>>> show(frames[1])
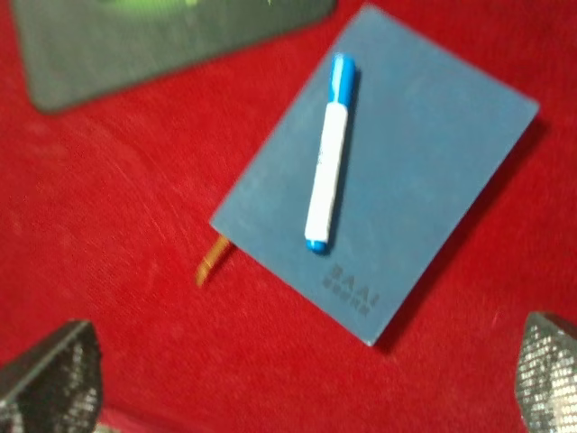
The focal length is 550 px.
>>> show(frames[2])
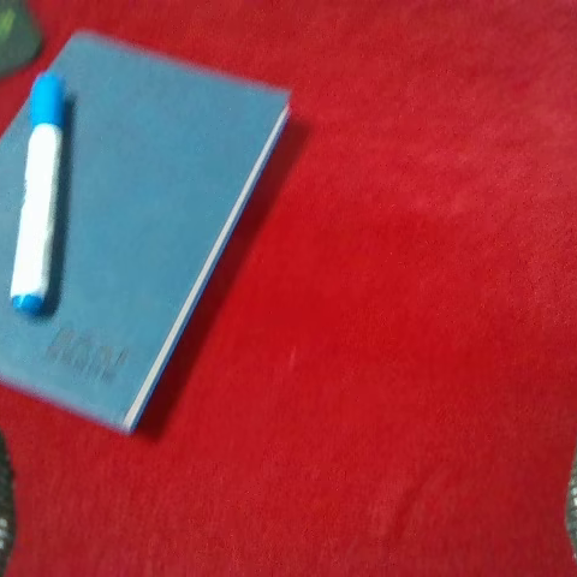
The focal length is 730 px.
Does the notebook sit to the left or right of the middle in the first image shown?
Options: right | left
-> right
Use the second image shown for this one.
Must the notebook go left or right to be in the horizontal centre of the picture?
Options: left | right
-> right
